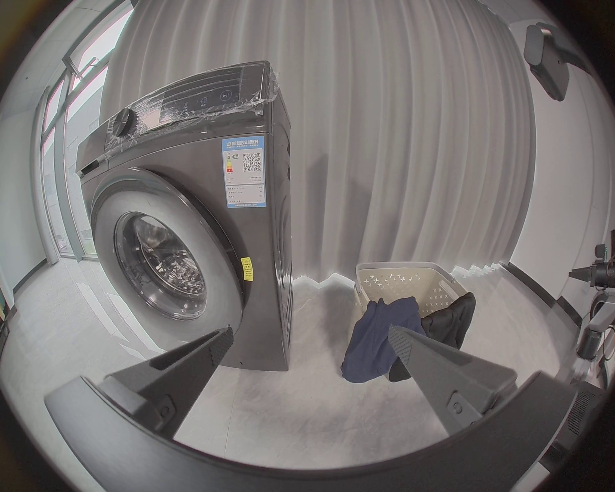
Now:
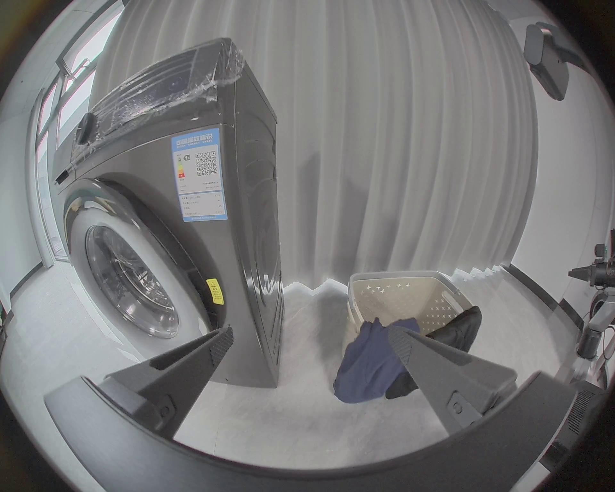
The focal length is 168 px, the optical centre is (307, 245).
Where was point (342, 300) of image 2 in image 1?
[347, 293]
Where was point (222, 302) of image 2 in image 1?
[252, 278]
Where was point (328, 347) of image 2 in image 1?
[334, 334]
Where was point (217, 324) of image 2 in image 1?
[243, 302]
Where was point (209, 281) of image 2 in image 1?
[243, 259]
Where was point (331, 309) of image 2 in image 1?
[336, 300]
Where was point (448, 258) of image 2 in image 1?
[447, 254]
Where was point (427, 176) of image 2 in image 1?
[426, 177]
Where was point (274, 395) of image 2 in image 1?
[285, 378]
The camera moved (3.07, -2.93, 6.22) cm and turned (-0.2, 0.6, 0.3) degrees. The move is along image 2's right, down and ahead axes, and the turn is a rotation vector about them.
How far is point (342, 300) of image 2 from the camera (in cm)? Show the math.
In image 1: (347, 293)
Lens distortion: small
Corrected for the turn = (347, 293) rotated by (0.2, -0.6, -0.3) degrees = (345, 292)
Disparity in y = 292 - 300 = -8 px, too small to triangulate
Depth by eye ≈ 87.7 cm
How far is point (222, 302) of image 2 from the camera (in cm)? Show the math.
In image 1: (252, 278)
Lens distortion: too large to triangulate
Depth by eye ≈ 25.8 cm
